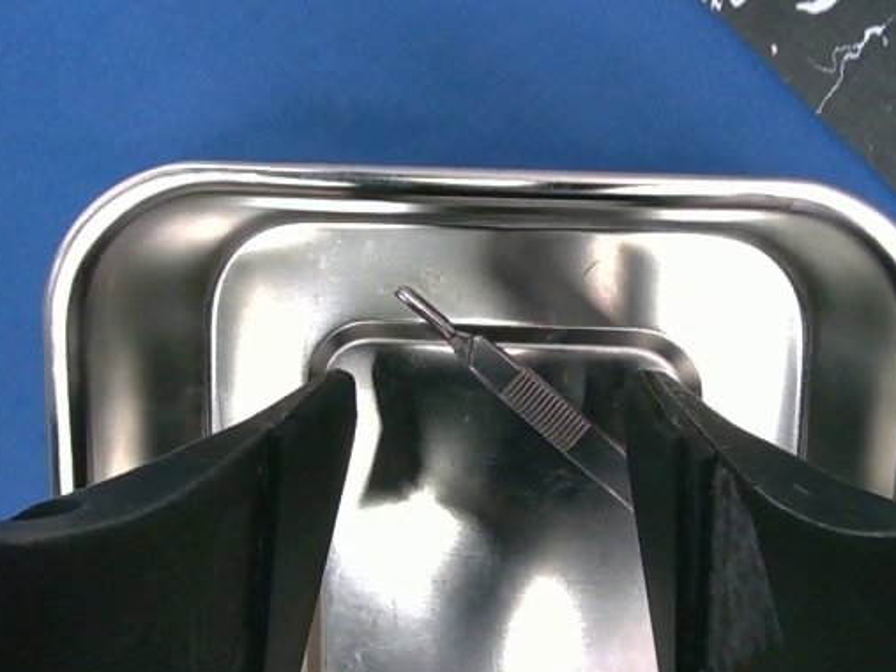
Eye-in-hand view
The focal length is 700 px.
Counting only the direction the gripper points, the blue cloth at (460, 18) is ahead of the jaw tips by 69 mm.
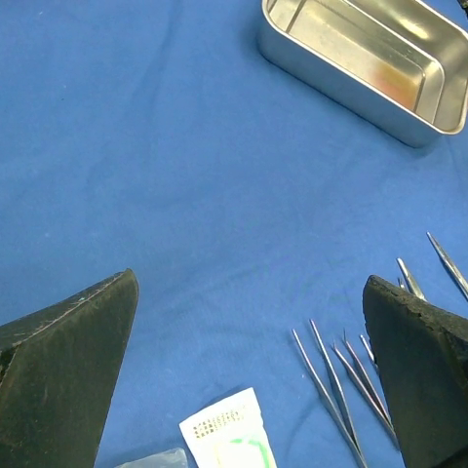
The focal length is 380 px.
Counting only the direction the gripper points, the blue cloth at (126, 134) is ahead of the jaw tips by 192 mm.
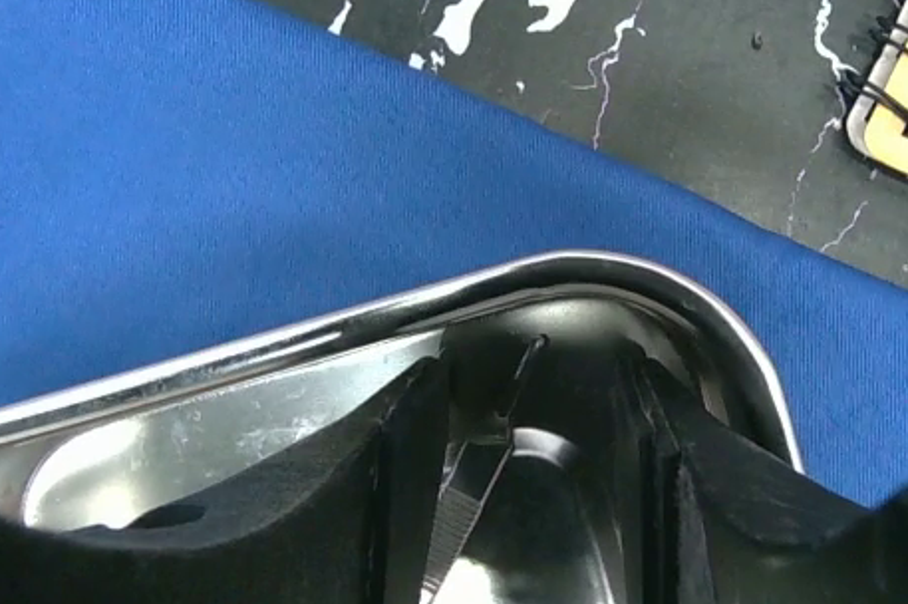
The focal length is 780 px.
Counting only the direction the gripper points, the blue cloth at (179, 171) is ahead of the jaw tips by 33 mm.
